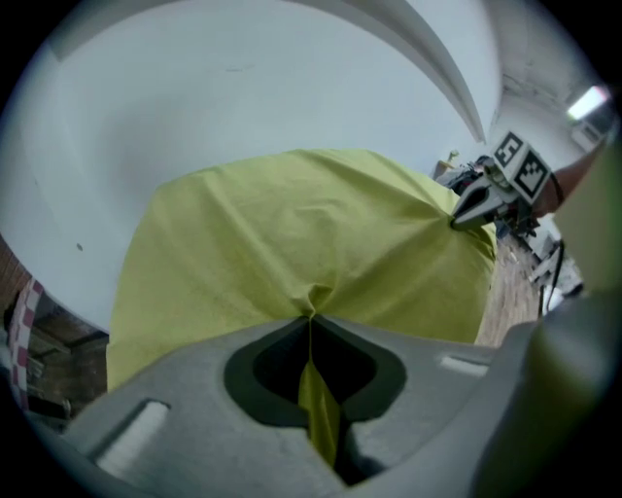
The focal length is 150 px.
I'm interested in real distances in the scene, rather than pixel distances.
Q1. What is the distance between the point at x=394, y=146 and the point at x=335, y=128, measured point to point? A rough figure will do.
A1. 487 millimeters

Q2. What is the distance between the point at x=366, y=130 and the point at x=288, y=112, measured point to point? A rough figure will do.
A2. 420 millimeters

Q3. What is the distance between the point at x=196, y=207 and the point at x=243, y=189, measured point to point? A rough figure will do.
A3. 97 millimeters

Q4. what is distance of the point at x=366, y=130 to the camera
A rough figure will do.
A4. 594 millimeters

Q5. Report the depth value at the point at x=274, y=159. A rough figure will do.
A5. 396 millimeters

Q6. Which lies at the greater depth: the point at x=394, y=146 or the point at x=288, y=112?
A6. The point at x=394, y=146

